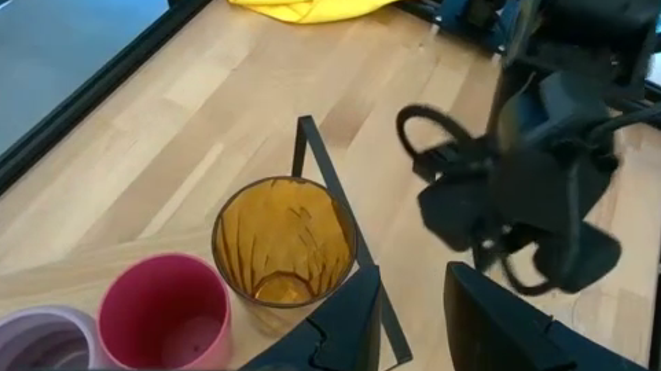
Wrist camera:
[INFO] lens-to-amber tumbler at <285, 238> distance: 14.4 inches.
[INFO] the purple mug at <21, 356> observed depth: 12.3 inches.
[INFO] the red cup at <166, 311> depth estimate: 13.4 inches.
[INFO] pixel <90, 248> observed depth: 18.1 inches.
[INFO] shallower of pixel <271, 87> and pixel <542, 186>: Pixel <542, 186>.
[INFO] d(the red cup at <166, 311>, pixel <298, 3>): 19.6 inches.
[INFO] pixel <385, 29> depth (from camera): 27.6 inches.
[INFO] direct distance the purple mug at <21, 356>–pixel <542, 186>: 14.2 inches.
